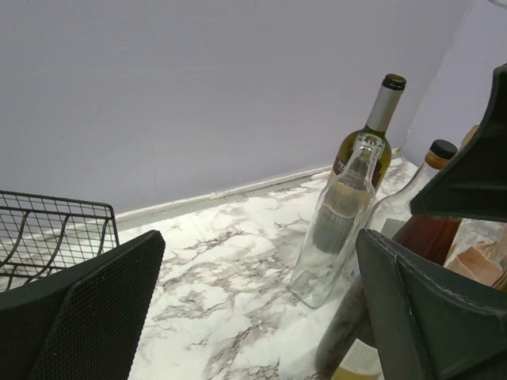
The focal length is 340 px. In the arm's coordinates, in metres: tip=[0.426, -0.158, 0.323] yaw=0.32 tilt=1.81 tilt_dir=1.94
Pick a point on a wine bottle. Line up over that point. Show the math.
Wine bottle: pixel (392, 87)
Going straight down, the gripper lands: below the picture
Gap right in the picture ≈ 0.158 m
Gap up in the picture ≈ 0.304 m
Picture right, in the arm's axes = (cos(yaw), sin(yaw)) = (cos(0.32), sin(0.32)) = (0.949, 0.315)
Picture up, in the arm's axes = (-sin(yaw), cos(yaw)) = (-0.315, 0.949)
Move = gap right × picture right + gap up × picture up = 0.158 × (0.949, 0.315) + 0.304 × (-0.315, 0.949) = (0.054, 0.338) m
Target = tip + move = (0.426, -0.158) + (0.054, 0.338) = (0.480, 0.180) m
Distance to move = √(0.054² + 0.338²) = 0.342 m
Lined up before moving (within 0.02 m)? 0.342 ≥ 0.02, so no
